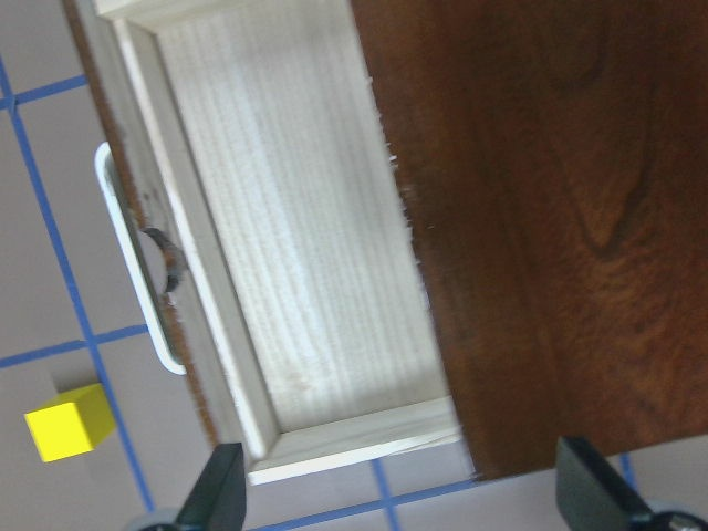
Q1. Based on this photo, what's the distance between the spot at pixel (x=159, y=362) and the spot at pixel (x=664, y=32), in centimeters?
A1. roughly 48.7 centimeters

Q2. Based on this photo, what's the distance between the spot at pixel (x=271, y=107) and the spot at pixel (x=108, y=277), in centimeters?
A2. roughly 26.0 centimeters

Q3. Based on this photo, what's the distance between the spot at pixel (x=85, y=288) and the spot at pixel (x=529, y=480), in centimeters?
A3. roughly 48.3 centimeters

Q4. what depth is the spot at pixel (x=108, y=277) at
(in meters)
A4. roughly 0.505 meters

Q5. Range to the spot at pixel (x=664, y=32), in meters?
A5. roughly 0.247 meters

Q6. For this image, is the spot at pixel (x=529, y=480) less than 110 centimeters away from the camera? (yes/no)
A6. yes

